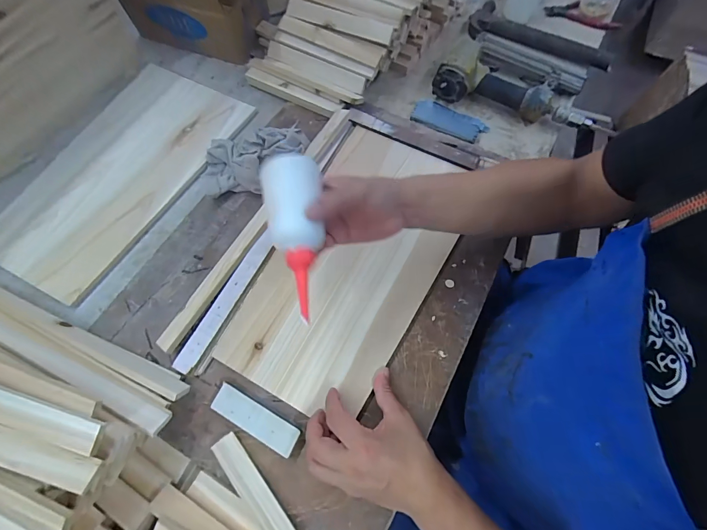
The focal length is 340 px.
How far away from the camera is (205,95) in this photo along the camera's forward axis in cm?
61.4

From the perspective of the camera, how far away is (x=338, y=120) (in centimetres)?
56.5

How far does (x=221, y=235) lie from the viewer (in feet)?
1.672

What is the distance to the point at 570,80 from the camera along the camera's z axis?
60.5 cm

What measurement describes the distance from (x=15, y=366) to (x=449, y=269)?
20.17 inches

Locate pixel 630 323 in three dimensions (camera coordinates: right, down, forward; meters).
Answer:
(0.178, 0.038, 0.219)

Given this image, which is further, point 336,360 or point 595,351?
point 336,360

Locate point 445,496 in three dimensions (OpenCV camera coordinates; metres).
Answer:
(0.091, 0.226, 0.332)

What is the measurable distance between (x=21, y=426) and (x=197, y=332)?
17.4cm

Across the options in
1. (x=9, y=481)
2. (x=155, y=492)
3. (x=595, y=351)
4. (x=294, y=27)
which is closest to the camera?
(x=595, y=351)

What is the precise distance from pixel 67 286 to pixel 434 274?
0.527m

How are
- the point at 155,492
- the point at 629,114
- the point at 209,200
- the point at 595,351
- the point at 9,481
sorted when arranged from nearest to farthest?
1. the point at 595,351
2. the point at 9,481
3. the point at 155,492
4. the point at 209,200
5. the point at 629,114

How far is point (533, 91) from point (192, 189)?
0.590 metres

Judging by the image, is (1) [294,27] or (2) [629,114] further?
(2) [629,114]

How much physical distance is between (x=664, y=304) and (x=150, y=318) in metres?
0.533

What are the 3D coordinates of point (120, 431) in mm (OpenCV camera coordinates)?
(-232, 165, 337)

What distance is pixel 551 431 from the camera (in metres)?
0.276

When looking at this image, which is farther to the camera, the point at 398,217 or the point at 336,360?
the point at 336,360

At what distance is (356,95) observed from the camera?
0.585 metres

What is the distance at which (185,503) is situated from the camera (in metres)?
0.362

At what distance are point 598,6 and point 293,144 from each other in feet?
2.258

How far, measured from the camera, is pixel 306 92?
0.597 meters

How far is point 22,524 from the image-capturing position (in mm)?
285
